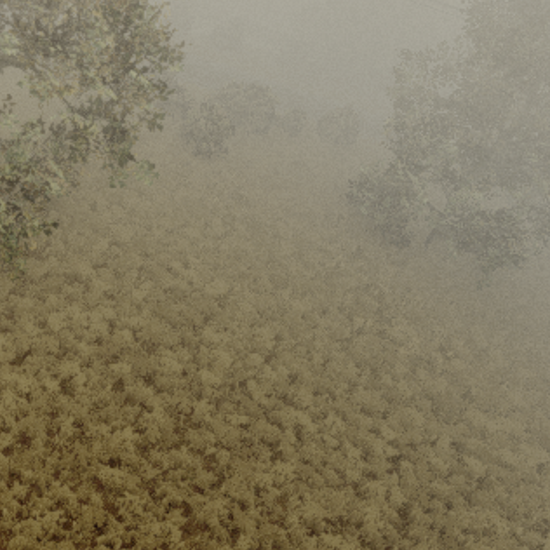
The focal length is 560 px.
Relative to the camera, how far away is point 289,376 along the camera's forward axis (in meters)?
17.6

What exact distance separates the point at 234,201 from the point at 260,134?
13230mm

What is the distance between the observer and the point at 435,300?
2689 centimetres

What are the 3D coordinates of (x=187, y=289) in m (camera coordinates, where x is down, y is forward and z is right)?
(0.48, 18.59, -3.04)

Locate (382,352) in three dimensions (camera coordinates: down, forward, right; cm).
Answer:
(273, 2116, 362)

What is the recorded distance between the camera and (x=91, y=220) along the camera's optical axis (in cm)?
1885

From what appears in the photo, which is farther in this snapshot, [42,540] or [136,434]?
[136,434]

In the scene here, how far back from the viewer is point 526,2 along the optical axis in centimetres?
2539

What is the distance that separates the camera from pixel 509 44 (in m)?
25.8

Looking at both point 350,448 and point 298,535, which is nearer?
point 298,535

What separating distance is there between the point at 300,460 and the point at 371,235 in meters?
16.4

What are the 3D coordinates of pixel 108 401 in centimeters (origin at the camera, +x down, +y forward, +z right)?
(293, 1256, -390)

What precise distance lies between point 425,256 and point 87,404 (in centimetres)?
2137

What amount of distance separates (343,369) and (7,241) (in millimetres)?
11034

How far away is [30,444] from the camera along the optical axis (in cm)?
1135

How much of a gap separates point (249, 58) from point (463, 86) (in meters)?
33.4

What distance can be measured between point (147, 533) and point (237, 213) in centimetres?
1570

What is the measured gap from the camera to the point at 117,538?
34.1 feet

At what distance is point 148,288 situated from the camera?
56.7 ft

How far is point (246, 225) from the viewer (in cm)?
2472

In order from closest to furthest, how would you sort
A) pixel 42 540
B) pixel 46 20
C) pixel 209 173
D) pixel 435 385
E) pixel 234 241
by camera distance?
pixel 42 540 → pixel 46 20 → pixel 435 385 → pixel 234 241 → pixel 209 173

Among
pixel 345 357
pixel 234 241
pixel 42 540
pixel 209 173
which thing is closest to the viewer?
pixel 42 540

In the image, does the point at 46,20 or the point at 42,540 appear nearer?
the point at 42,540
